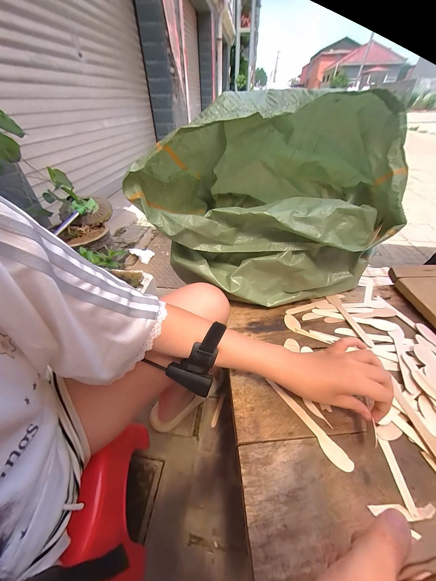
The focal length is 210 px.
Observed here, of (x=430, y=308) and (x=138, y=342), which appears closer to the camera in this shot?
(x=138, y=342)

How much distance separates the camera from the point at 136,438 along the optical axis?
58.0cm

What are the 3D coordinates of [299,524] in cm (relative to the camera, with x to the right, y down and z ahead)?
(8.8, 25.4, 23.2)

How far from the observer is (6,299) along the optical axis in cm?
17.3

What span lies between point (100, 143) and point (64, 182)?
1.406 m

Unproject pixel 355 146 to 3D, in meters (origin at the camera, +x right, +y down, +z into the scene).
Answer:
(0.287, -0.301, 0.446)

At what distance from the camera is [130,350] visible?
0.953 ft

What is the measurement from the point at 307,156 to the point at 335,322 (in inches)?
15.89

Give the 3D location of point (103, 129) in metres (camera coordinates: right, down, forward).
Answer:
(-1.025, -1.440, 1.915)

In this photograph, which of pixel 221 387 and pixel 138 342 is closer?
pixel 138 342

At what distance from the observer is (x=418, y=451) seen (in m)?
0.282

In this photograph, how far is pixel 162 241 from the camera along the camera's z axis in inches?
60.54

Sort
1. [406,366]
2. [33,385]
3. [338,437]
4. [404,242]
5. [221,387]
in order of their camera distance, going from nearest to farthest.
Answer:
1. [33,385]
2. [338,437]
3. [406,366]
4. [221,387]
5. [404,242]

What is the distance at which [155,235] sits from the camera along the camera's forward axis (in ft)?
5.271

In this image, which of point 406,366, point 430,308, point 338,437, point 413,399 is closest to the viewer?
point 338,437

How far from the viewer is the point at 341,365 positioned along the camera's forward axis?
284 mm

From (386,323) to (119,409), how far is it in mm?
539

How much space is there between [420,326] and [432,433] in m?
0.220

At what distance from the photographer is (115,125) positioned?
198.4cm

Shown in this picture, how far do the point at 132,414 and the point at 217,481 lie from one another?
36.6cm

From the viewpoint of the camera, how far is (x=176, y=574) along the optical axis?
1.537 feet

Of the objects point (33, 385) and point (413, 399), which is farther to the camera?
point (413, 399)

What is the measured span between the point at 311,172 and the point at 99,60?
2.213m
